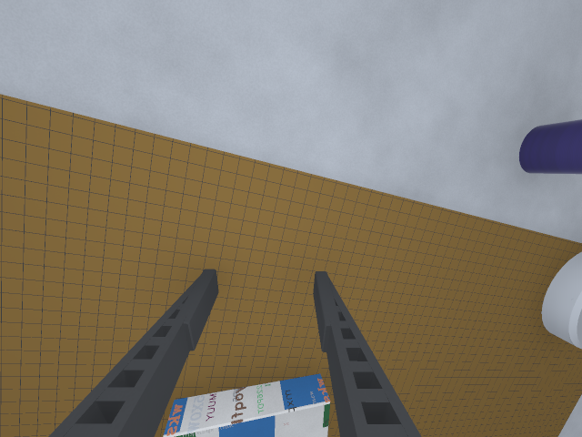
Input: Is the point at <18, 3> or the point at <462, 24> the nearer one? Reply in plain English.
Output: That's the point at <18, 3>.
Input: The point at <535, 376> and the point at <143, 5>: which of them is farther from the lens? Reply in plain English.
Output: Farther: the point at <535, 376>
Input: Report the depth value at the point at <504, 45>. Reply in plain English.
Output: Around 0.132 metres.
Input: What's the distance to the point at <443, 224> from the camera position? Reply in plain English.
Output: I'd estimate 0.149 metres.
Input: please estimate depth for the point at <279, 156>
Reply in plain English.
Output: Somewhere near 0.119 metres.
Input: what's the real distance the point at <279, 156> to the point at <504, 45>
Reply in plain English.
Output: 0.156 metres or so.
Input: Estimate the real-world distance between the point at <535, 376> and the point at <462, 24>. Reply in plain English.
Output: Approximately 0.318 metres.
